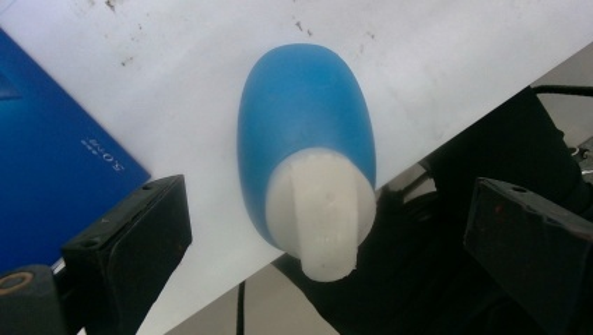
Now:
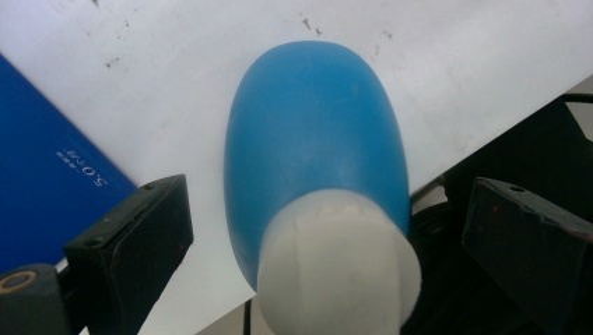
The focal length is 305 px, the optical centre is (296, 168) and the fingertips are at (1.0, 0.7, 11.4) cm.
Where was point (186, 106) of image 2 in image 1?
[193, 100]
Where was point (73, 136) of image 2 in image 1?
[92, 127]
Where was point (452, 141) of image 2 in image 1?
[430, 129]
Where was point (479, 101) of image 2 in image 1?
[453, 93]
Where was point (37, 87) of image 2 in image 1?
[59, 83]
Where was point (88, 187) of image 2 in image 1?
[108, 172]
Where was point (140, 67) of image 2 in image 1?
[152, 65]
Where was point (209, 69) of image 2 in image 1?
[213, 66]
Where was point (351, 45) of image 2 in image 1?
[339, 45]
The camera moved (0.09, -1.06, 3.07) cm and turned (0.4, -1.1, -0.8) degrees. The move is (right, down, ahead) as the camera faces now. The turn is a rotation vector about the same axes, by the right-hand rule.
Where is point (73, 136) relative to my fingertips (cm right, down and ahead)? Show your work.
In image 1: (92, 127)
Lens distortion: small
With the camera's turn undone = (92, 127) rotated by (-0.4, 1.1, 0.8) degrees = (101, 127)
Shift in x = 101 - 73 = 28 px
Pixels from centre = 101 - 296 = -195 px
Depth = (focal length * move right - pixels from centre * move ahead) / shift = (305 * 0.09 - (-195) * 3.07) / 28 = (27.45 - (-598.65)) / 28 = 626.1 / 28 = 22.4 cm
Right of the camera: about -16.6 cm
Down from the camera: about -2.4 cm
From the fingertips = (right, down, depth) - fingertips = (-16.6, -2.4, 22.4) - (1.0, 0.7, 11.4) = (-17.6, -3.1, 11.0) cm
Between the fingers? no
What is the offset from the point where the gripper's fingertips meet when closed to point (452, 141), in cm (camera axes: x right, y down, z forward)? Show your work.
In image 1: (430, 129)
Lens distortion: small
With the camera's turn undone = (430, 129) rotated by (-0.4, 1.1, 0.8) degrees = (437, 133)
Shift in x = 437 - 452 = -15 px
Pixels from centre = 437 - 296 = 141 px
Depth = (focal length * move right - pixels from centre * move ahead) / shift = (305 * 0.09 - 141 * 3.07) / (-15) = (27.45 - 432.87) / (-15) = -405.42 / (-15) = 27.0 cm
Right of the camera = (x - centre x) * depth / focal length = (452 - 296) * 27.0 / 305 = 13.8 cm
Down from the camera = (y - centre y) * depth / focal length = (141 - 168) * 27.0 / 305 = -2.4 cm
From the fingertips = (right, down, depth) - fingertips = (13.8, -2.4, 27.0) - (1.0, 0.7, 11.4) = (12.8, -3.1, 15.6) cm
Between the fingers? no
